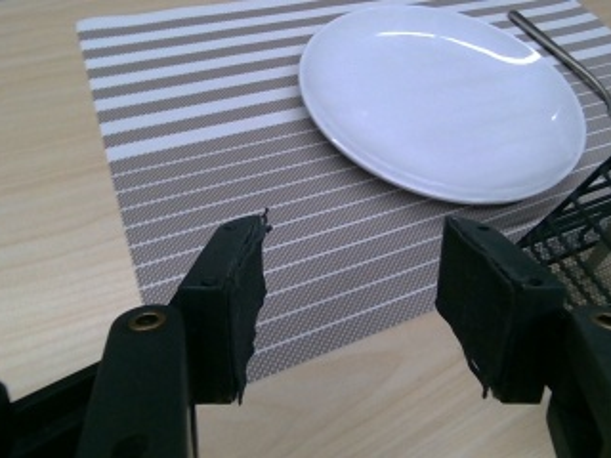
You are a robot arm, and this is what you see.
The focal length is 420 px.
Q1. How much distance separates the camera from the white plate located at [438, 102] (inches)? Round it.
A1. Roughly 12 in.

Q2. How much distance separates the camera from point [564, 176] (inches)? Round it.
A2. Roughly 10 in.

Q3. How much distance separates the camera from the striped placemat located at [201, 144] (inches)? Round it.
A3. Roughly 10 in.

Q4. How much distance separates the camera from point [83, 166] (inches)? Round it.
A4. Roughly 10 in.

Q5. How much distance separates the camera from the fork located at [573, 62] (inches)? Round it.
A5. Roughly 13 in.

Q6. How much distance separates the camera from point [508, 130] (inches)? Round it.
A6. Roughly 11 in.

